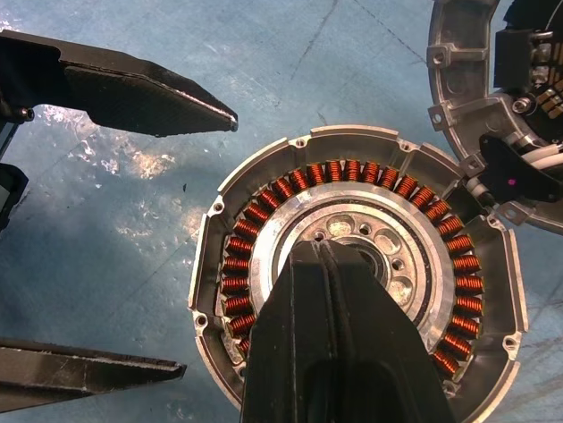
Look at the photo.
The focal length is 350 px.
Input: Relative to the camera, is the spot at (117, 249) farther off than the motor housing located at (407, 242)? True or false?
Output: True
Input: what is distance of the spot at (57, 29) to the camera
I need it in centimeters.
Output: 17.9 centimeters, roughly.
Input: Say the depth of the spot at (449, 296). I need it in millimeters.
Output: The camera is 108 millimeters from the spot at (449, 296).
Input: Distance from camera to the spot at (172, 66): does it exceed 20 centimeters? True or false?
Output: False
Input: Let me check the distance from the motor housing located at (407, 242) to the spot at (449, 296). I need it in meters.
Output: ~0.020 meters
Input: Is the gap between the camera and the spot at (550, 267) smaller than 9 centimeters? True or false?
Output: False
